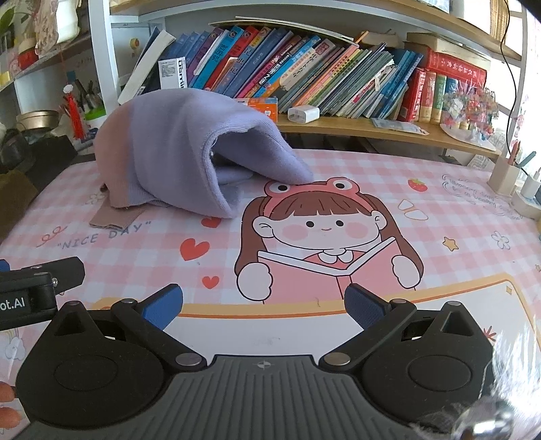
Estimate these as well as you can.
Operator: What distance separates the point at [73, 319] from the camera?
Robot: The distance between the camera and the point at [73, 319] comes out to 2.7 in.
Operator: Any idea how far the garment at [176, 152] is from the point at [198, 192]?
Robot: distance from the garment at [176, 152] to the point at [198, 192] is roughly 2.0 in
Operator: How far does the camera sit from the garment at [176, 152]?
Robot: The garment at [176, 152] sits 9.9 in from the camera.
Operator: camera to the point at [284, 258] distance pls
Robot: The depth at the point at [284, 258] is 10.2 in.
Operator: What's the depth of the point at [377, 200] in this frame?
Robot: The point at [377, 200] sits 13.1 in from the camera.
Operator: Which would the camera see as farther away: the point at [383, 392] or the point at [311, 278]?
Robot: Of the point at [383, 392] and the point at [311, 278], the one sitting further away is the point at [311, 278].
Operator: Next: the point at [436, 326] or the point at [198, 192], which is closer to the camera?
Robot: Between the point at [436, 326] and the point at [198, 192], the one more in the foreground is the point at [436, 326].
